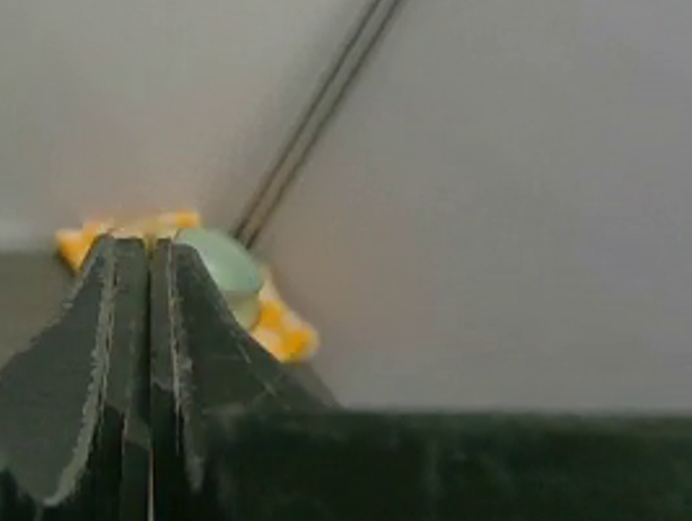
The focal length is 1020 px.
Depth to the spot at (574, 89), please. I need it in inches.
41.5
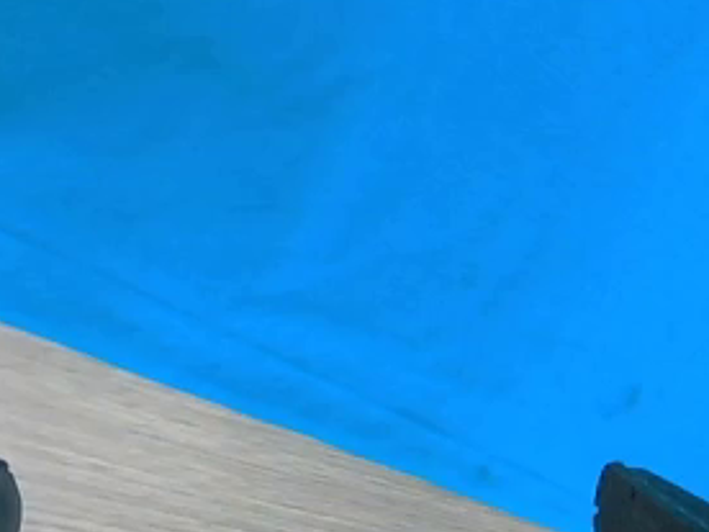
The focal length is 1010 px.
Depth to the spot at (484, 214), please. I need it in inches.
10.8
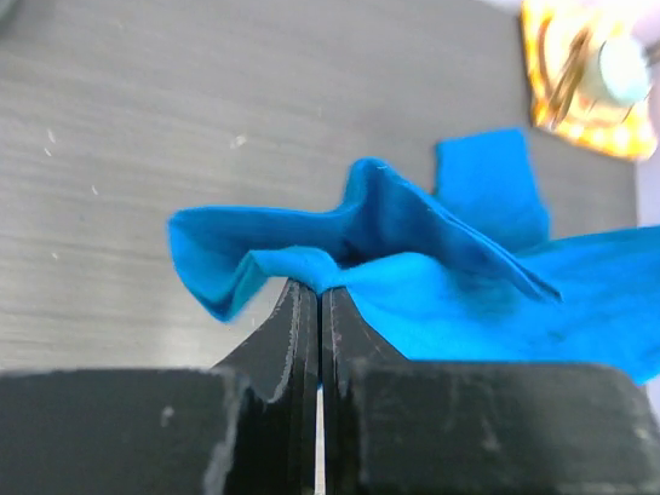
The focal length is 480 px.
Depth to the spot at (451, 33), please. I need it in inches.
27.0
